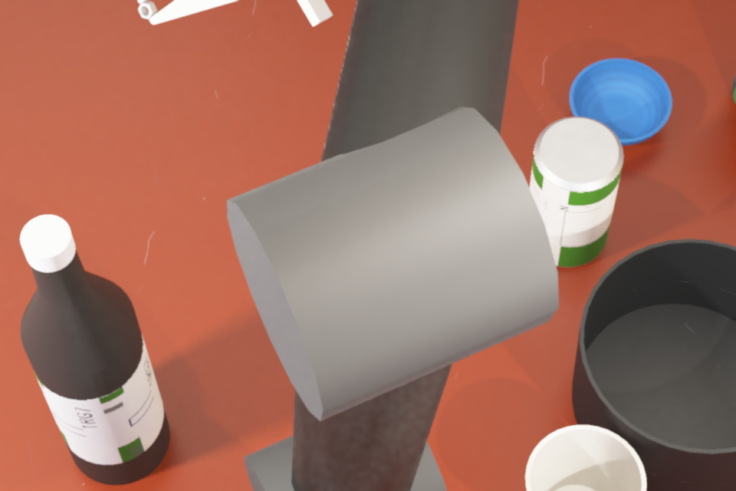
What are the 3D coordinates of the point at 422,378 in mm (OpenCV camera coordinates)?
(22, 55, 695)

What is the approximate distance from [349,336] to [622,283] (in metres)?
0.67

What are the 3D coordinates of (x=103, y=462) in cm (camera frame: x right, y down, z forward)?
(-19.0, 15.6, 120.4)

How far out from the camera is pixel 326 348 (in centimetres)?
60.5

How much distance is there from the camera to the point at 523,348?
1.29 meters

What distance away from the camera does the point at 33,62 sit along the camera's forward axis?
143.8cm

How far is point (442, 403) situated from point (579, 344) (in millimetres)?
131

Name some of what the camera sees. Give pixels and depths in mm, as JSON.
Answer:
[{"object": "bowl", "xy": [622, 98], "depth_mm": 1403}, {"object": "nut", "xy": [151, 9], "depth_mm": 1022}]

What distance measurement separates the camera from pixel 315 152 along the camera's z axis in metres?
1.39

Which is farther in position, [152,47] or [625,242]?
[152,47]

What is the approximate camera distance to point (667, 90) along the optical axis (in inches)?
54.25

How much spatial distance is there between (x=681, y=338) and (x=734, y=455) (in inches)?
6.15

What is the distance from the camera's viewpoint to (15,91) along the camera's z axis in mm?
1423

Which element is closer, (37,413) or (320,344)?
(320,344)

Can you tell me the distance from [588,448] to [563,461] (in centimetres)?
2.3

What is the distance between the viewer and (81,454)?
120.4 centimetres

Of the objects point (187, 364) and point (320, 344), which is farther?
point (187, 364)

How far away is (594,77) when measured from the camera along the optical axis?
1.40 m
